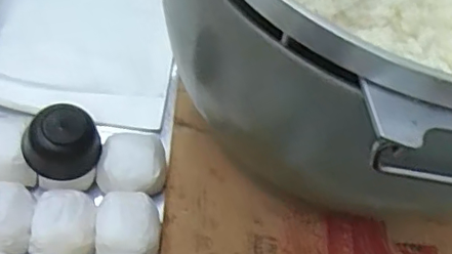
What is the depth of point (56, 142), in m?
0.654
